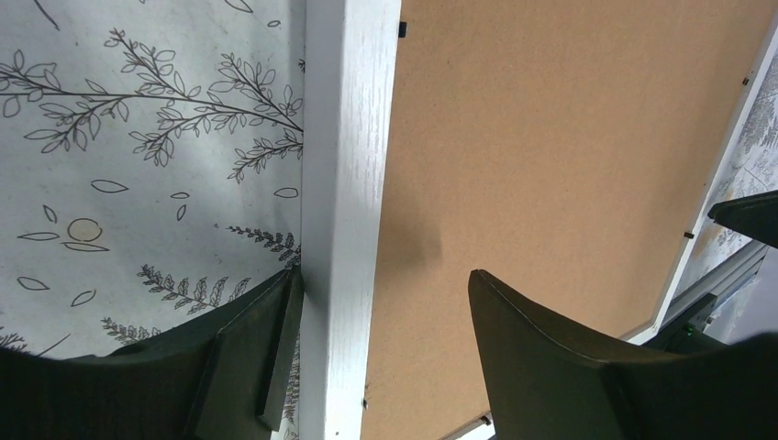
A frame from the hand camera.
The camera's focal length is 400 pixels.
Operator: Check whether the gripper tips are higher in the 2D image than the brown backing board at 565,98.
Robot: No.
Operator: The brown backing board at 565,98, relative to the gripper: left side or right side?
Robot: right
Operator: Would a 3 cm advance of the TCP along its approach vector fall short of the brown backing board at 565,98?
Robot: Yes.
